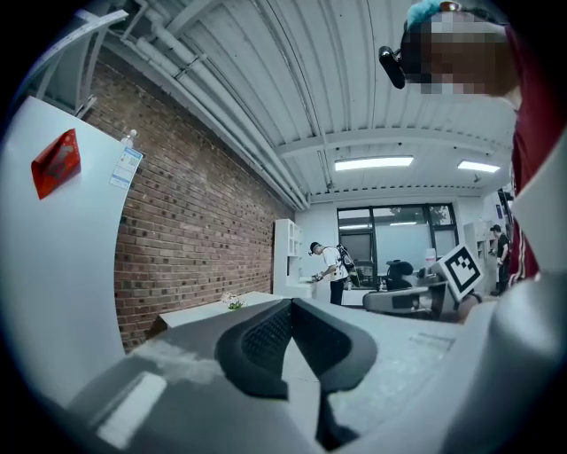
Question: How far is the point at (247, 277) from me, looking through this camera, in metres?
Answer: 1.672 m.

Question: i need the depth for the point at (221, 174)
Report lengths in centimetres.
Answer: 134.2 cm.

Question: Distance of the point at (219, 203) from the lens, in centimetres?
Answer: 131.4 cm.

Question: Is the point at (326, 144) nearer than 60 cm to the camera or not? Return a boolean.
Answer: False

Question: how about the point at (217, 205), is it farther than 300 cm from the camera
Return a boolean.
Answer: False

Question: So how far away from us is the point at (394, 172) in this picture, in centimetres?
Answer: 211.8 cm.

